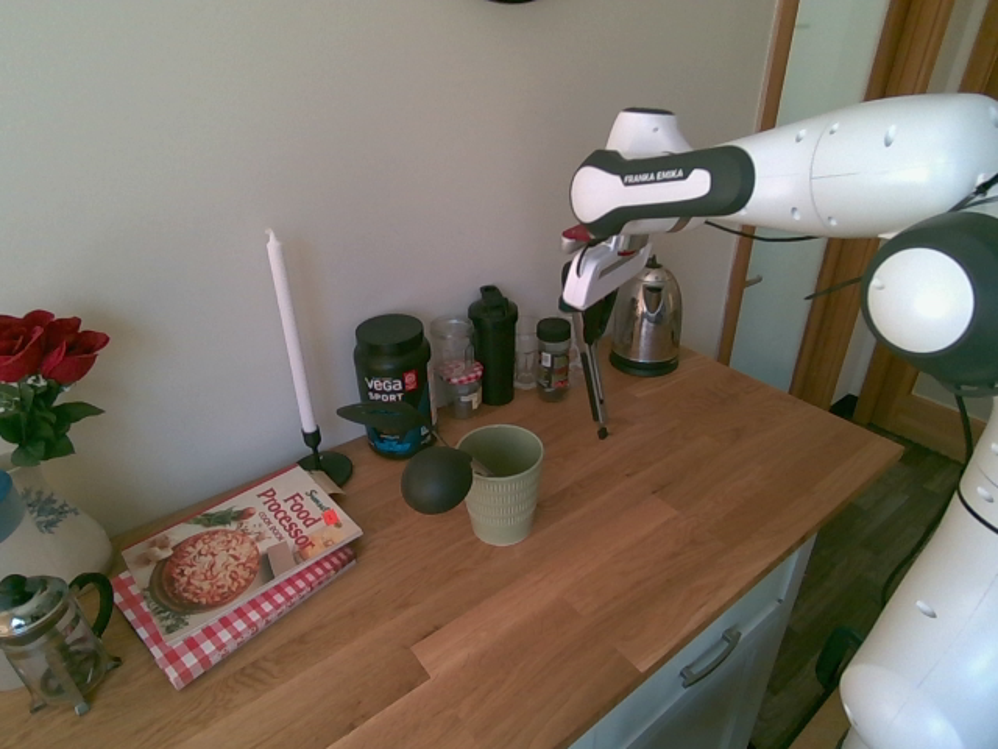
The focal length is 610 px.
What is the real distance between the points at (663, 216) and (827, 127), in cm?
16.6
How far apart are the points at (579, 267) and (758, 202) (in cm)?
29.9
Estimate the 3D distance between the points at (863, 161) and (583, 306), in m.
0.429
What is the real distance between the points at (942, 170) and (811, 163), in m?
0.097
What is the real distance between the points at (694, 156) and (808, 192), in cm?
11.7
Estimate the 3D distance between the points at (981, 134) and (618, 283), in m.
0.520
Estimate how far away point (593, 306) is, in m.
0.932
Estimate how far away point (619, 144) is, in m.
0.786
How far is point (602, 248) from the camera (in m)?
0.856
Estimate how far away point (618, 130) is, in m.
0.786
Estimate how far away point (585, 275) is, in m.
0.834
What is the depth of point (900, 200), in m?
0.453
